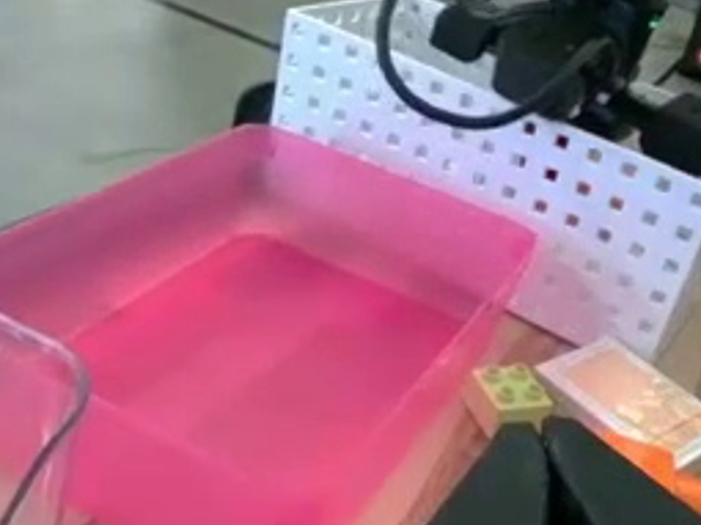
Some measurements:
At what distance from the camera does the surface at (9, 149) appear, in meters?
Approximately 2.604 m.

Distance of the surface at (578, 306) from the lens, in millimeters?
Somewhere near 492 mm.

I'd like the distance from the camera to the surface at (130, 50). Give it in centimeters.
Roughly 340.8 cm.

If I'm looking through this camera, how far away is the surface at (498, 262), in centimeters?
49.3 cm or so.

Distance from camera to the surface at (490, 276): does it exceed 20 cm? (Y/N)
Y

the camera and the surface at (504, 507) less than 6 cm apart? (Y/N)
N

